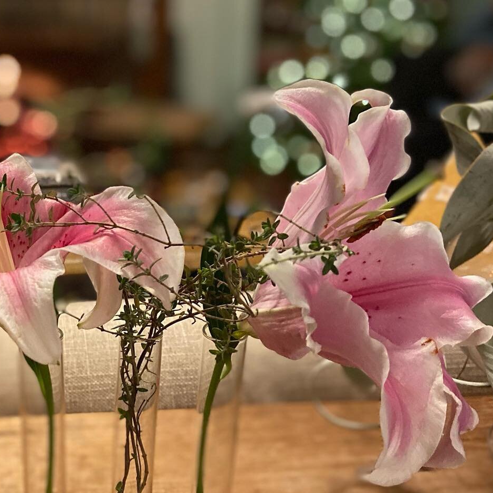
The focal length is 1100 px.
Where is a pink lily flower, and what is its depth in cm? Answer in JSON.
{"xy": [374, 286], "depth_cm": 50.2}
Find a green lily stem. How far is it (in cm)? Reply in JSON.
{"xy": [51, 410], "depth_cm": 55.3}
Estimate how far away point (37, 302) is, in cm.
46.1
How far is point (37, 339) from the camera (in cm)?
45.6
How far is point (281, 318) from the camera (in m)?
0.50
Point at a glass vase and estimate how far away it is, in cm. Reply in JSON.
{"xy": [135, 437], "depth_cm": 55.8}
